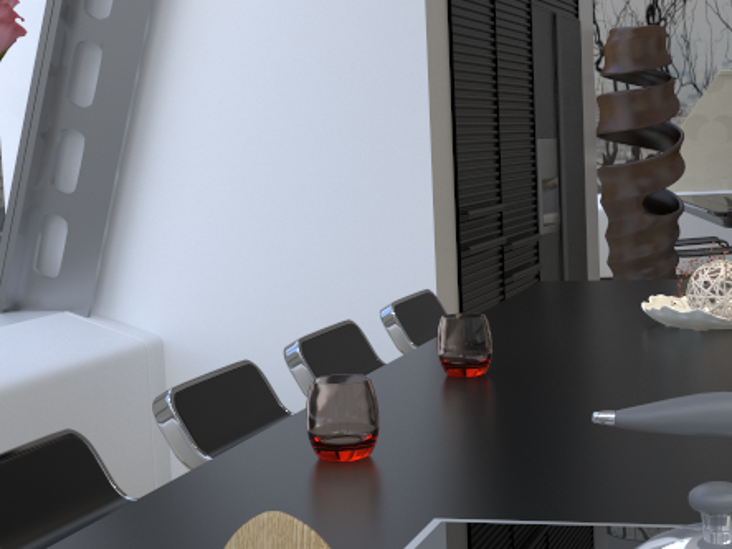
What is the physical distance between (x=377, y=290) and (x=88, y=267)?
100 centimetres

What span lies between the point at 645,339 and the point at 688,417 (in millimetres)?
1913

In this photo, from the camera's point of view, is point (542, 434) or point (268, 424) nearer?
point (542, 434)

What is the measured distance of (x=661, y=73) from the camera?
8.00 meters

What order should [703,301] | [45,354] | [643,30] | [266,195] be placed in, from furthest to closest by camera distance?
[643,30], [266,195], [45,354], [703,301]

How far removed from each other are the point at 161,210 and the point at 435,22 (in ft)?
3.69

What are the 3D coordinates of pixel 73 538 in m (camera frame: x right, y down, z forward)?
(-0.31, 0.28, 1.61)

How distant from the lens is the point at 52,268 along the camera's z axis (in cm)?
517

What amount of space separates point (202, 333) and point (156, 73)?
0.88 m

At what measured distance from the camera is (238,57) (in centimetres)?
486

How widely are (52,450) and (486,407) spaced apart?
2.13 feet

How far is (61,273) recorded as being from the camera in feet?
16.6

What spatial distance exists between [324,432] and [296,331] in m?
2.99

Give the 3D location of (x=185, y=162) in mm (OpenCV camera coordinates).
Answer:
(-598, -372, 4958)

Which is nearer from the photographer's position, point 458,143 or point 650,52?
point 458,143

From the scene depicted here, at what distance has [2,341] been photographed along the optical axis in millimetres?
4541

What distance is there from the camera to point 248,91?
15.9ft

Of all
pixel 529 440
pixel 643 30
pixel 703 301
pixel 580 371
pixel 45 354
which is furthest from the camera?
pixel 643 30

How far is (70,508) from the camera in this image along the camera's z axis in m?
2.14

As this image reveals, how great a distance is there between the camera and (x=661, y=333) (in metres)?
2.97

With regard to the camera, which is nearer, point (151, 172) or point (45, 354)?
point (45, 354)

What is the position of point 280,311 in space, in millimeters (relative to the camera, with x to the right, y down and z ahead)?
(-283, 124, 4900)

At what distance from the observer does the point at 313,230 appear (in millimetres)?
4831
